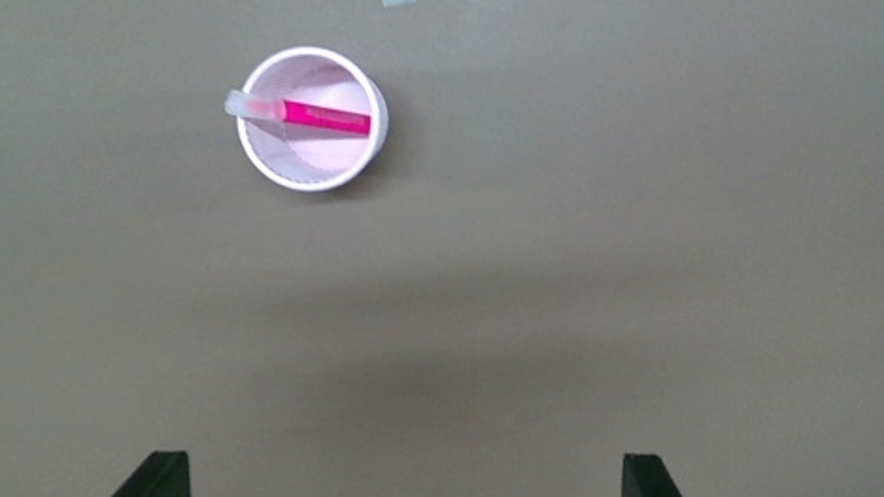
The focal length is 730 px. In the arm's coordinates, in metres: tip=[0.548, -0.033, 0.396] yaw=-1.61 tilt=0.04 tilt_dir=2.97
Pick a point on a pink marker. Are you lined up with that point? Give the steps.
Pink marker: at (250, 108)
Spot straight below the gripper: (445, 207)
Error right in the picture: about -0.117 m
Error up in the picture: about 0.078 m
Picture right, in the arm's axes = (cos(yaw), sin(yaw)) = (cos(-1.61), sin(-1.61)) = (-0.039, -0.999)
Picture up, in the arm's axes = (-sin(yaw), cos(yaw)) = (0.999, -0.039)
Move = error right * picture right + error up * picture up = -0.117 * (-0.039, -0.999) + 0.078 * (0.999, -0.039) = (0.082, 0.114) m
Goal = tip + move = (0.548, -0.033) + (0.082, 0.114) = (0.630, 0.081) m
Distance to move = sqrt(0.082^2 + 0.114^2) = 0.140 m
Lined up (within 0.02 m)? 0.140 >= 0.02, so no
